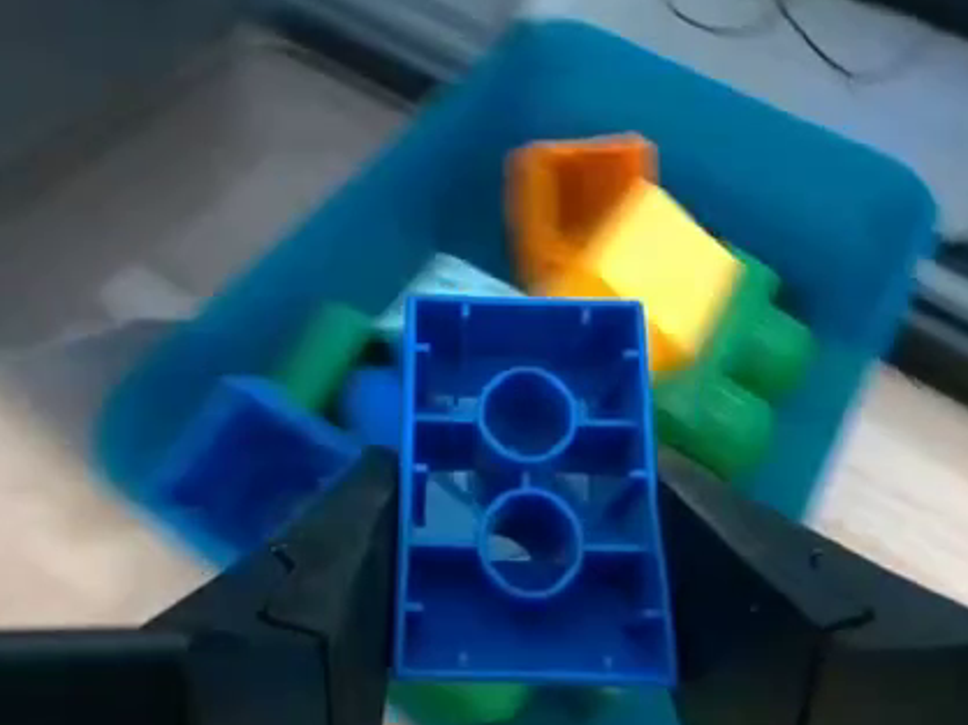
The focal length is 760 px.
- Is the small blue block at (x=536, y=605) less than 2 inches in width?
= yes
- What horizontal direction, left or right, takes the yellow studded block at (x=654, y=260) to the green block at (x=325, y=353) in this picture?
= left
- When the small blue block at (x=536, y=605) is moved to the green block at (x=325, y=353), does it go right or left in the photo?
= left
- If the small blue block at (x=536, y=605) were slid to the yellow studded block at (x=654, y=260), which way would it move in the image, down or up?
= up
